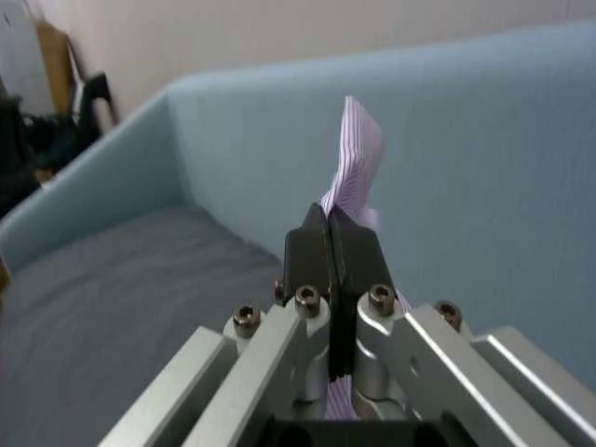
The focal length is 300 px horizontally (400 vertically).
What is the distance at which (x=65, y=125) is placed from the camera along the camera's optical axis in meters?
2.097

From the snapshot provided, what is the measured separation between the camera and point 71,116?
83.81 inches

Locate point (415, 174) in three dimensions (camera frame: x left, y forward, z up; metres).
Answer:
(-0.188, 0.466, 0.058)

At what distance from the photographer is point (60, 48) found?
266.1 centimetres

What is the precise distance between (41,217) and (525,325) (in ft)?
4.182

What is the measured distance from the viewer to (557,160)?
1.100ft

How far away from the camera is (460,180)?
418mm

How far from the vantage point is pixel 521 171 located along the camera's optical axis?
14.27 inches

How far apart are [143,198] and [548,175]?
47.74 inches

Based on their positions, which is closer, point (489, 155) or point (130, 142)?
point (489, 155)

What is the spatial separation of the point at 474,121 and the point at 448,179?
0.219 feet

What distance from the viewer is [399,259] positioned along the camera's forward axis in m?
0.520

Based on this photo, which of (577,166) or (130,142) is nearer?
(577,166)

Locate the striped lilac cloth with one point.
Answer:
(358,155)

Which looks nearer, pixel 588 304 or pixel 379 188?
pixel 588 304

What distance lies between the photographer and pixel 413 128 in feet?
1.501

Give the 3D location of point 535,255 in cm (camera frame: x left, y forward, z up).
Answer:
(-30.0, 37.1, -2.9)

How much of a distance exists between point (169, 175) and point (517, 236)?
1172 millimetres
